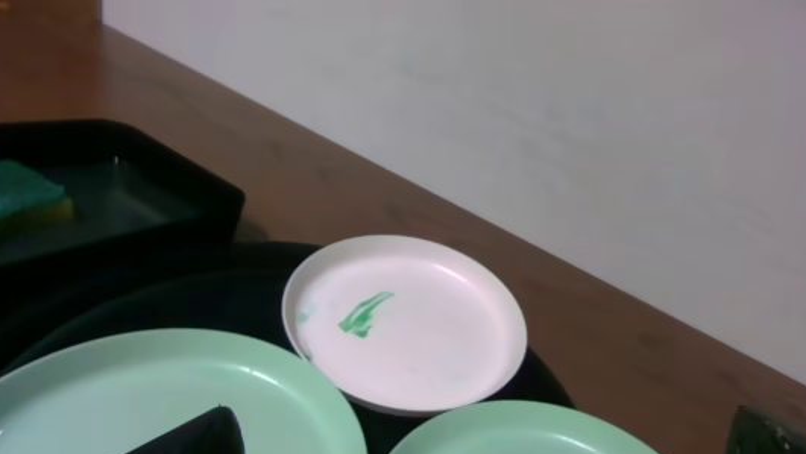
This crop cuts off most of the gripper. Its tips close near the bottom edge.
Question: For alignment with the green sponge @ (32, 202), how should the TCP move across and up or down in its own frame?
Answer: 316 millimeters left / 28 millimeters down

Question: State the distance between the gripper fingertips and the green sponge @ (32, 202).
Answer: 410 millimeters

